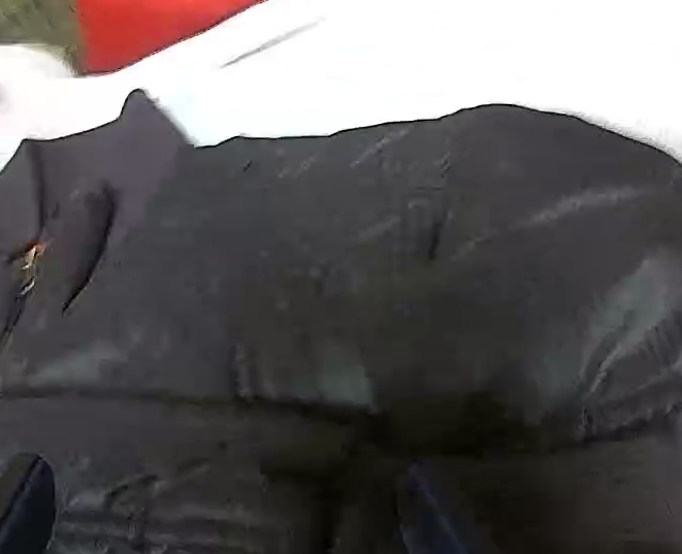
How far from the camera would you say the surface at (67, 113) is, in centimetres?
about 38 centimetres

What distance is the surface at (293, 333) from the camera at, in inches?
about 8 inches

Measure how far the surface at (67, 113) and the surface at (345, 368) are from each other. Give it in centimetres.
about 31 centimetres

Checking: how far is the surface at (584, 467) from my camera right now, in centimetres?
about 13 centimetres

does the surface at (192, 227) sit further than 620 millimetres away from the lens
no

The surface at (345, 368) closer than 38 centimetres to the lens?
yes

